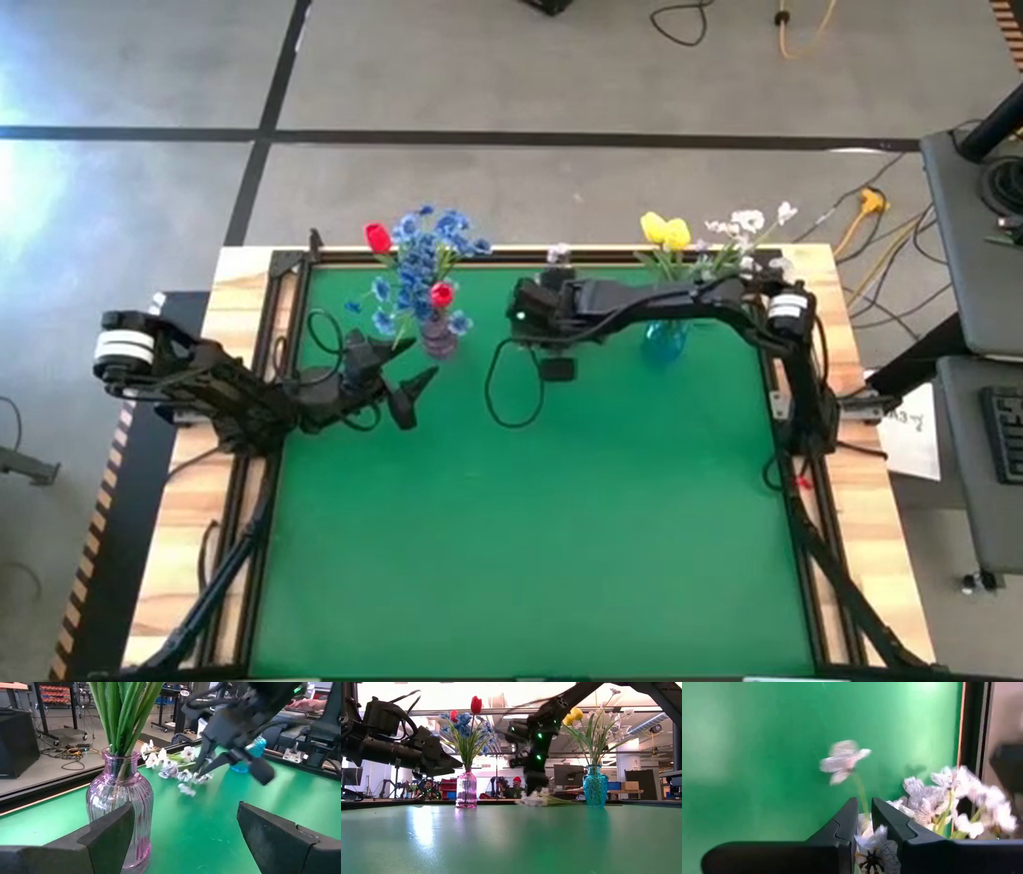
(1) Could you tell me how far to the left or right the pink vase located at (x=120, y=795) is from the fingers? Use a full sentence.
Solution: Measured left/right from the fingertips, the pink vase located at (x=120, y=795) sits 5.1 centimeters to the left.
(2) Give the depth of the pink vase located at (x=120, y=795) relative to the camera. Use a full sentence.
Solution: The distance between the lens and the pink vase located at (x=120, y=795) is 13.6 centimeters.
